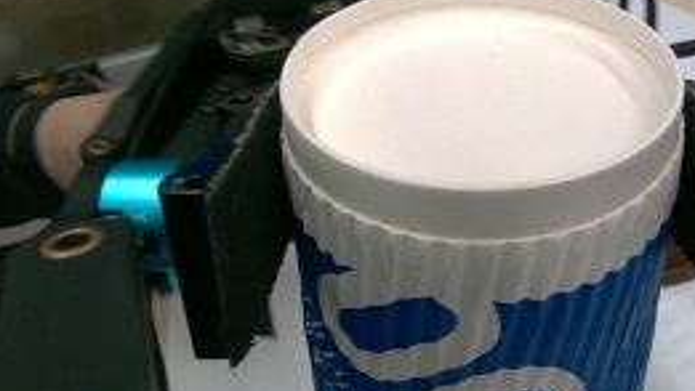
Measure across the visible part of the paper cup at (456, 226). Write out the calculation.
True span ≈ 5.3 cm
Opposite edges: (299, 226), (667, 226)
Span in the image = 667 − 299 = 368 px
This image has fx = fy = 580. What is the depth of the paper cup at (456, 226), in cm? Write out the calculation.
Distance from the camera = focal length × true span / span in the image = 580 × 5.3 / 368 = 8.4 cm
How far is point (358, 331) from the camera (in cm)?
8.5
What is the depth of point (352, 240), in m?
0.077
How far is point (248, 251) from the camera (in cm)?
8.4
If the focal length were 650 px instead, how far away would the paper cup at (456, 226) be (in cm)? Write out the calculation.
Distance from the camera = focal length × true span / span in the image = 650 × 5.3 / 368 = 9.4 cm
